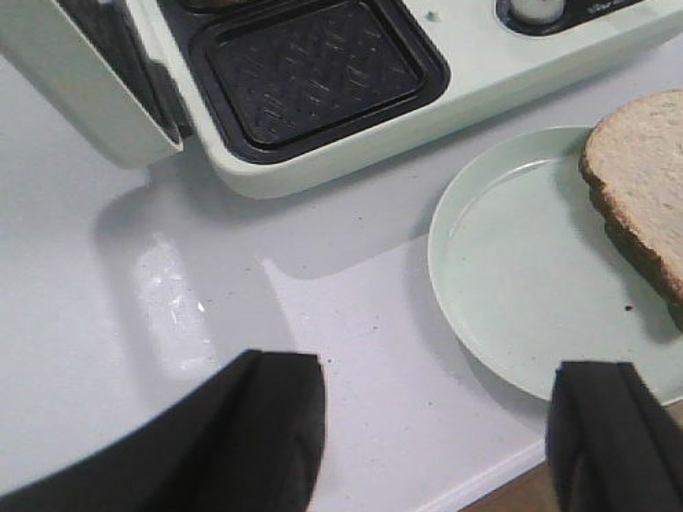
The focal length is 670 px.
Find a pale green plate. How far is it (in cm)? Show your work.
Pixel: (537, 291)
Edges: (462, 170), (680, 398)
Size in pixels = sqrt((680 - 462)^2 + (398 - 170)^2) = 315 px
Actual size: about 17.6 cm
Distance = focal length * actual size / size in pixels = 670 * 17.6 / 315 = 37.4 cm
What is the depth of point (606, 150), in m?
0.398
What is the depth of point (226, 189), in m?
0.427
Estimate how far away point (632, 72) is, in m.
0.481
